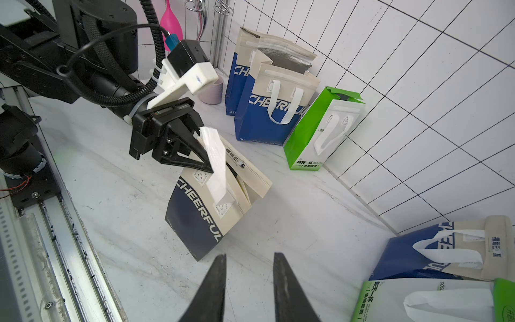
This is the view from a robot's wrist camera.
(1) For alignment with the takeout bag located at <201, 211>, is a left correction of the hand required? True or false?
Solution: true
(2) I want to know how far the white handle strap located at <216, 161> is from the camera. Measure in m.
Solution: 0.250 m
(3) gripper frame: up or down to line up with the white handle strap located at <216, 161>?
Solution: down
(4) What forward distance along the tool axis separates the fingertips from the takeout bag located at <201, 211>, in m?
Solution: 0.181 m
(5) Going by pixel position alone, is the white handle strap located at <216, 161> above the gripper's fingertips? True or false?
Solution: true
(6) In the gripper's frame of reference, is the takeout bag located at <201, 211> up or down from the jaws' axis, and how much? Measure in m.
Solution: down 0.126 m
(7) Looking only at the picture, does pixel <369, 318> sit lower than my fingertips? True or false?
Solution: true
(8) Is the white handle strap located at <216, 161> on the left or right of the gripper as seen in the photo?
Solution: left
